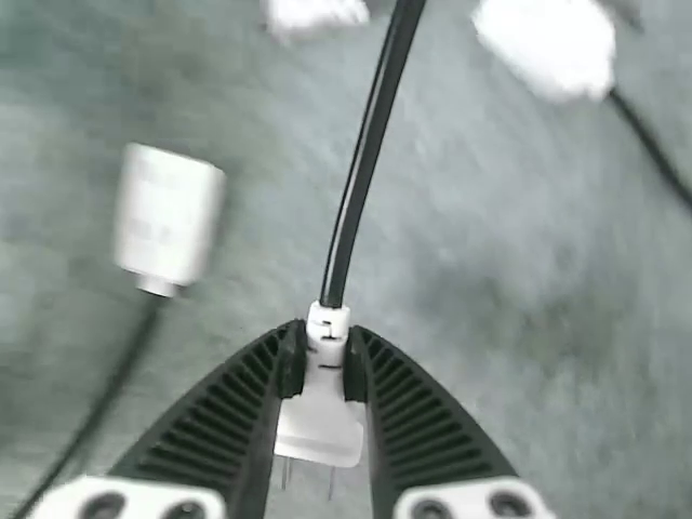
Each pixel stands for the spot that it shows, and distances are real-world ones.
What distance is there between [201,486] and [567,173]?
0.18 metres

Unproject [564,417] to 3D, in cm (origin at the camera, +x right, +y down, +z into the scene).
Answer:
(8.6, 6.5, 20.3)

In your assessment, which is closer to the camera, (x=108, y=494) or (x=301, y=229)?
(x=108, y=494)

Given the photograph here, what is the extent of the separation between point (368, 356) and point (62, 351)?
0.505ft

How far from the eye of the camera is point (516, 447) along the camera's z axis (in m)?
0.20

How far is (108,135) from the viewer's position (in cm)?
20.2

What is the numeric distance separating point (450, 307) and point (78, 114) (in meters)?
0.17

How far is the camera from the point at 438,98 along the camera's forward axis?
0.660 feet

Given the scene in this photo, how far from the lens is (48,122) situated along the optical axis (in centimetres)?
20.2

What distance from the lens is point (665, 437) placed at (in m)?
0.20

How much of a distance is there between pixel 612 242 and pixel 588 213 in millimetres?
16

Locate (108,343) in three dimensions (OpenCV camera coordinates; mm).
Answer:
(-103, 35, 203)

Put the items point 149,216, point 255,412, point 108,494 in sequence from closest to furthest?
point 108,494
point 255,412
point 149,216

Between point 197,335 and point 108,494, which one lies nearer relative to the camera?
point 108,494

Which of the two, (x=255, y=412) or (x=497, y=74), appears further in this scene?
(x=497, y=74)

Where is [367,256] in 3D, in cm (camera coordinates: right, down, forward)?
(0.4, -0.1, 20.3)

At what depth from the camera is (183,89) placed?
0.661 feet

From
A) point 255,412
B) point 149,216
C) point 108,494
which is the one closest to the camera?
point 108,494

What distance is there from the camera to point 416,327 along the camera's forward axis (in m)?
0.20

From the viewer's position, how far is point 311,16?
0.20 m

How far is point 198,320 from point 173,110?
8.7 centimetres

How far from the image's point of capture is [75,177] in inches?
7.98

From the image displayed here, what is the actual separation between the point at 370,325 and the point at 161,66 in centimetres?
13.7
